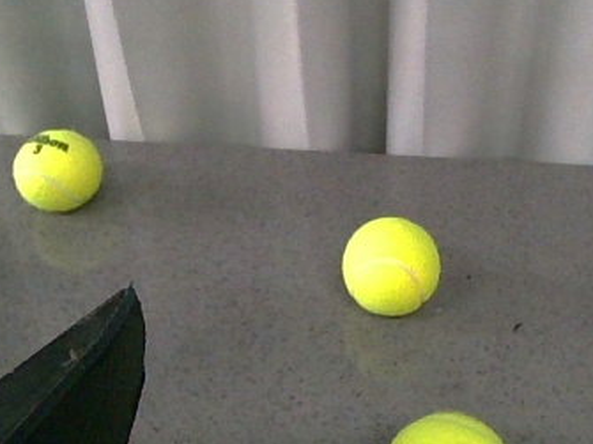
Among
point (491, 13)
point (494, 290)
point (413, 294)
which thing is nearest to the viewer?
point (413, 294)

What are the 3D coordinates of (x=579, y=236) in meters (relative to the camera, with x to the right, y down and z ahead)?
(0.233, 0.012, 0.564)

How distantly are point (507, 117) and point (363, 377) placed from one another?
1.123 ft

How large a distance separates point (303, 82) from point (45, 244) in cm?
25.9

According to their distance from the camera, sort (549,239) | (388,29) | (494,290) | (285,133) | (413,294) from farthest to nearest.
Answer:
(285,133)
(388,29)
(549,239)
(494,290)
(413,294)

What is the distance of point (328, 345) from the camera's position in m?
0.481

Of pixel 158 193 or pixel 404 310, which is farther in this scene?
pixel 158 193

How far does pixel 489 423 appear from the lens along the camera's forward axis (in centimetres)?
42.2

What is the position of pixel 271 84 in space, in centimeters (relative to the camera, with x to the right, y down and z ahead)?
(-2.3, -13.2, 66.9)

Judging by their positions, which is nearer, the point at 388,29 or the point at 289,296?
the point at 289,296

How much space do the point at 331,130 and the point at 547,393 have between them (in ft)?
1.135

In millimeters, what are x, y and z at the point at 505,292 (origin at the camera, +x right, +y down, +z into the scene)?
(154, 52, 513)

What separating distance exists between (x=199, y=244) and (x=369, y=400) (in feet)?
0.684

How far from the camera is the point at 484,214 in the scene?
0.595 meters

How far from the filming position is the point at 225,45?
2.212 ft

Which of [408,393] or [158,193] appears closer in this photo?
[408,393]

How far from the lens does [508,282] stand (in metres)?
0.522

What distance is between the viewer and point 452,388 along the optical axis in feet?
1.458

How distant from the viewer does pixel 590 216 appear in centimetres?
58.5

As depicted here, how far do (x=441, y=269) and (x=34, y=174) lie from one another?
33.5 centimetres

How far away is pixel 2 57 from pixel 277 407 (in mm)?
466

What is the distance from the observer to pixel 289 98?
0.666m

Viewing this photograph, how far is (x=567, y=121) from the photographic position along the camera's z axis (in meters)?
0.644
